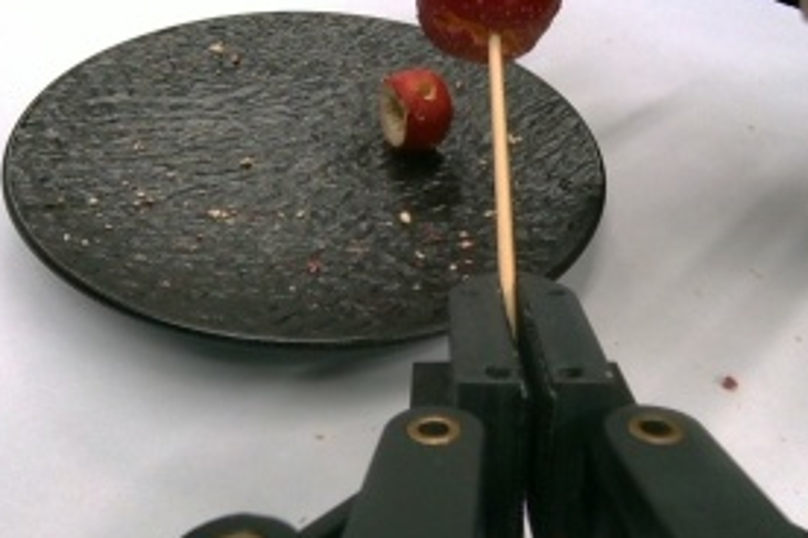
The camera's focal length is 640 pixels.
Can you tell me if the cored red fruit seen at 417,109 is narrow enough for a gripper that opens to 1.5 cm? No
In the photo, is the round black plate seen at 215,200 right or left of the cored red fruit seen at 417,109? Left
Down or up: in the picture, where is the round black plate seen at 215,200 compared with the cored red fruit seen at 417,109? Down
